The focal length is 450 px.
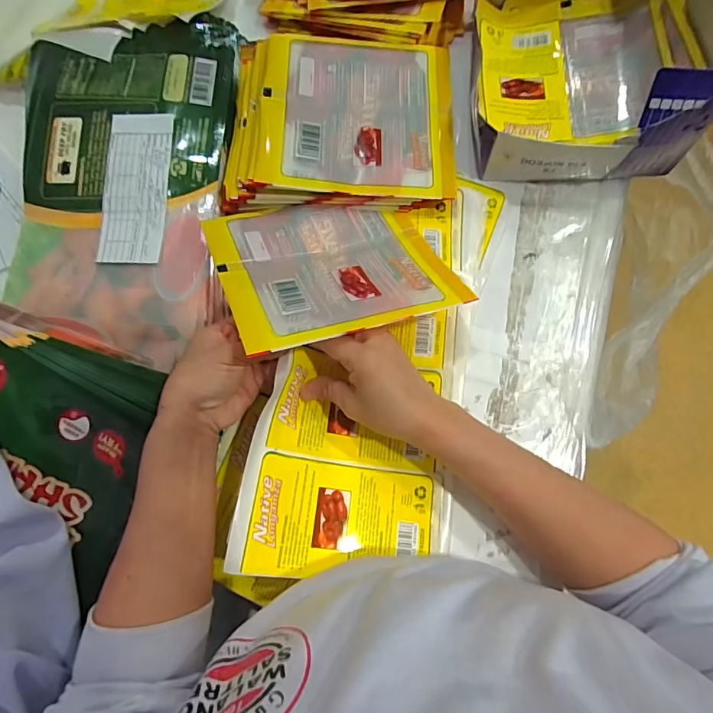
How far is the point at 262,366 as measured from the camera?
365 millimetres

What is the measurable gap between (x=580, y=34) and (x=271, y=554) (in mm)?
547

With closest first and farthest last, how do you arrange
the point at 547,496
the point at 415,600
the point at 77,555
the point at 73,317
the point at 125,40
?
the point at 415,600
the point at 547,496
the point at 77,555
the point at 73,317
the point at 125,40

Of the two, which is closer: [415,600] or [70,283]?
[415,600]

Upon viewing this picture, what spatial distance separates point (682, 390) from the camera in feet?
3.46

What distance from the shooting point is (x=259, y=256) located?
1.225 ft

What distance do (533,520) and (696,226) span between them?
0.47 meters

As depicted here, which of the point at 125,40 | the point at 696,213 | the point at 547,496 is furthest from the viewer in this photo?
the point at 696,213

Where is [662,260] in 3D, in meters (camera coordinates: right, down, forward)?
(0.381, -0.119, 0.563)

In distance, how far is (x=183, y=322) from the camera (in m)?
0.38

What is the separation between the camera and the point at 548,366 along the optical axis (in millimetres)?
385

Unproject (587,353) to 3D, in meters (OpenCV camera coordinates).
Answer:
(0.197, -0.003, 0.385)

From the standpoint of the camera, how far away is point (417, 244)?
0.39m

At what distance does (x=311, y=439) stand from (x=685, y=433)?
1038 millimetres

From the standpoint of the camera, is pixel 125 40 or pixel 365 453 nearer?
pixel 365 453

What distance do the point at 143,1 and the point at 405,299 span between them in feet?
1.53

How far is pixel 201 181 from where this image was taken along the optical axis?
1.356ft

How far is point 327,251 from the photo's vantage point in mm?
386

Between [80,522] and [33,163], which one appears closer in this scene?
[80,522]

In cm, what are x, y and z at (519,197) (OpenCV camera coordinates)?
(15.2, -14.9, 42.5)

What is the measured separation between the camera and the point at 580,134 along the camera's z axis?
43.4 cm

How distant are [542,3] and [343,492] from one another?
20.06 inches

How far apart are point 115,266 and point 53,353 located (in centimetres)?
9.4
